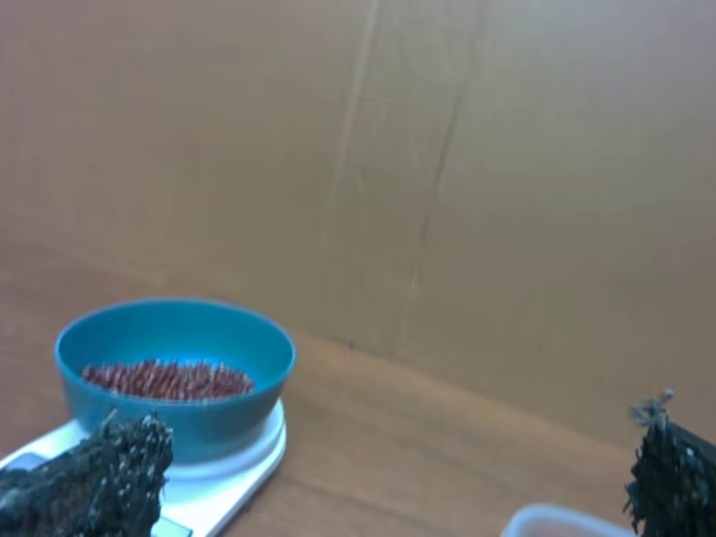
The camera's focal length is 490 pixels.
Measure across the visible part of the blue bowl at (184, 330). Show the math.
Real size: about 16.2 cm
Edges: (63, 332), (272, 407)
Apparent size = sqrt((272 - 63)^2 + (407 - 332)^2) = 222 px
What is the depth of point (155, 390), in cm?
38.8
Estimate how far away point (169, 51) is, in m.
0.691
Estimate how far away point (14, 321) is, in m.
0.532
